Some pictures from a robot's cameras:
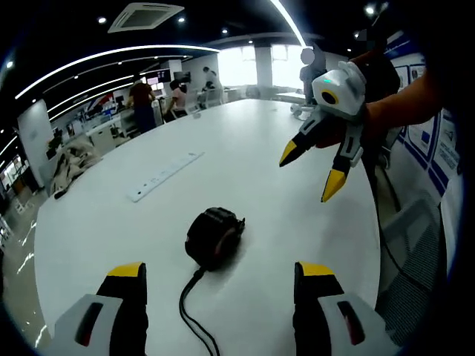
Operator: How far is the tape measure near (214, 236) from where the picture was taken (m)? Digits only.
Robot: 0.185
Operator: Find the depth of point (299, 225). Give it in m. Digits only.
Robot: 0.273
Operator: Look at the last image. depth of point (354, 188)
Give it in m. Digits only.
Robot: 0.338
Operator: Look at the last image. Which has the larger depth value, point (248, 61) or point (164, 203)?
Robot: point (248, 61)
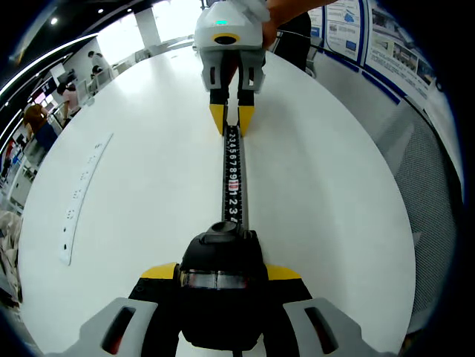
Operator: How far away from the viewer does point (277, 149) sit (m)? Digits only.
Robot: 0.205
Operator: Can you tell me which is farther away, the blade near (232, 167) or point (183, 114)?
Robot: point (183, 114)
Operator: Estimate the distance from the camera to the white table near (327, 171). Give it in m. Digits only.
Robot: 0.181
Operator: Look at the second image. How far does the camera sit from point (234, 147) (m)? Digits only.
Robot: 0.202
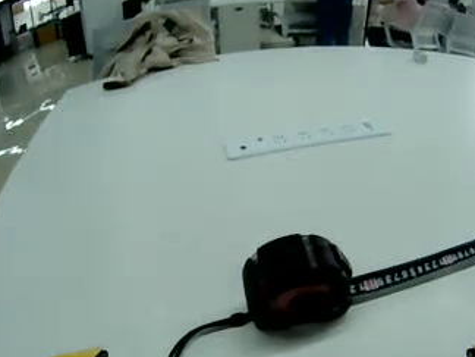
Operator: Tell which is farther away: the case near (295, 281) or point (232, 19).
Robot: point (232, 19)
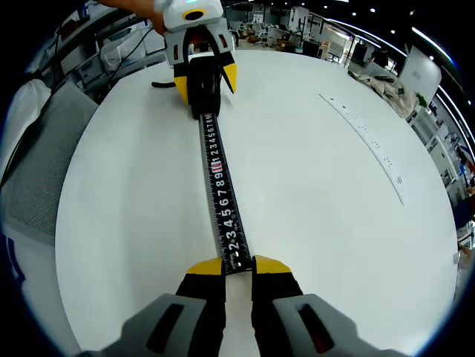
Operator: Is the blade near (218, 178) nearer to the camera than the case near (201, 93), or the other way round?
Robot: blade
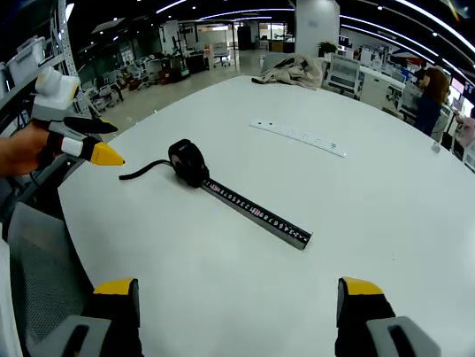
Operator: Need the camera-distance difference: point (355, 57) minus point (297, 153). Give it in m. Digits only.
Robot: 3.192
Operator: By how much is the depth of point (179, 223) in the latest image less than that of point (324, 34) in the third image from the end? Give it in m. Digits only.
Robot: 2.497
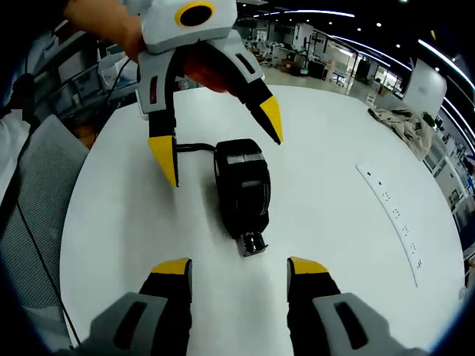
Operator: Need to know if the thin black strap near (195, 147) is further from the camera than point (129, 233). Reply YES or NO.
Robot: YES
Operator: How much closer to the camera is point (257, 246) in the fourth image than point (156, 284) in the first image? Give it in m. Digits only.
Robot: 0.068
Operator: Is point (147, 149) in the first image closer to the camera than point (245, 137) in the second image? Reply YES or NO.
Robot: NO
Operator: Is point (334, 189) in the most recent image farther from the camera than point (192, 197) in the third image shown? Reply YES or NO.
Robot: NO
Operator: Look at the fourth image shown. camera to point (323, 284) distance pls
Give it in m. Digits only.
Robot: 0.113
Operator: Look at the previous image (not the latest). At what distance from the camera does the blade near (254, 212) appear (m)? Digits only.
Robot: 0.316
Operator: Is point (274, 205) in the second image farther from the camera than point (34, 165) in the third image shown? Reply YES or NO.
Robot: NO
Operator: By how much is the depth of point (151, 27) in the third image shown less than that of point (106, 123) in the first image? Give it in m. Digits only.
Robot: 1.409
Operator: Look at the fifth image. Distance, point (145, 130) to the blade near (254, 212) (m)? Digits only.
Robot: 0.527
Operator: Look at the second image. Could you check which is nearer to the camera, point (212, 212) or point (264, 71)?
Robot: point (212, 212)
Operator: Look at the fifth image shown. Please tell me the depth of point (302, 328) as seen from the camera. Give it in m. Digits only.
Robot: 0.180
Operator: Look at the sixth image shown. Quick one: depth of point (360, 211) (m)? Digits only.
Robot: 0.200
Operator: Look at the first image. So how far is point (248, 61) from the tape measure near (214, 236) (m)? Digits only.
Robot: 6.186
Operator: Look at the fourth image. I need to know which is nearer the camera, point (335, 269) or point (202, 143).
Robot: point (335, 269)
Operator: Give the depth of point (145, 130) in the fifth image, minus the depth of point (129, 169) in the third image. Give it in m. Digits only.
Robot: 0.136
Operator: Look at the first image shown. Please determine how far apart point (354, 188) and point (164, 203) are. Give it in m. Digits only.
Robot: 0.514
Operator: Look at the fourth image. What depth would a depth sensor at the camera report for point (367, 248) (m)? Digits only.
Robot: 0.128
